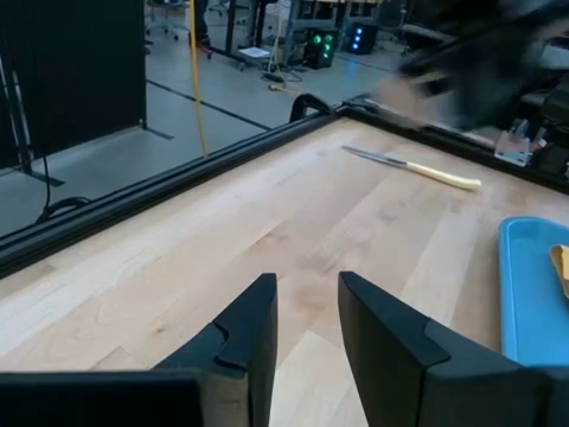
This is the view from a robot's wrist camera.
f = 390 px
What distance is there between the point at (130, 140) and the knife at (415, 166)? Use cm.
around 217.6 centimeters
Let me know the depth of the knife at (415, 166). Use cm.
around 61.6 centimeters
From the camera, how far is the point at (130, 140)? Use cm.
around 240.0 centimeters
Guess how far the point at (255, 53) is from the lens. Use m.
around 4.223 meters
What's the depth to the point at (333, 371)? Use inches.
around 11.0 inches
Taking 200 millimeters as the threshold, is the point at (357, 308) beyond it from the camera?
no
